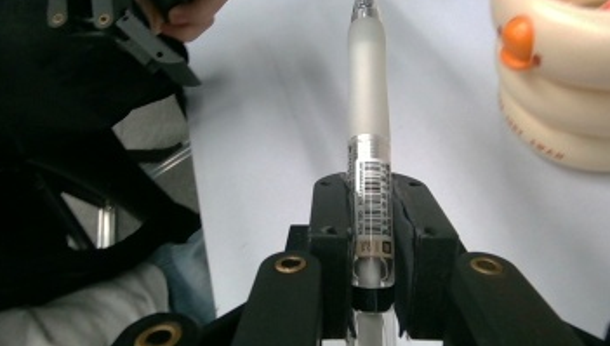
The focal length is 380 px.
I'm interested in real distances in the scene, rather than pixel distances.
The distance from the spot at x=570, y=77 to the spot at x=475, y=16 is 16.5 cm.
The spot at x=254, y=192 is at a depth of 29.7 cm.
The spot at x=475, y=16 appears at a camera distance of 27.5 cm.
distance from the spot at x=541, y=42 to the spot at x=449, y=9 is roughly 17.9 cm
The distance from the spot at x=254, y=192 to the spot at x=600, y=80 is 22.8 cm.
Comparing how far the spot at x=449, y=9 and the spot at x=541, y=42 are from the camera, the farther is the spot at x=449, y=9.
The estimated depth of the spot at x=209, y=46 from the camera is 44.3 cm.
The z-distance from the camera to the spot at x=570, y=77 is 13.4 cm.
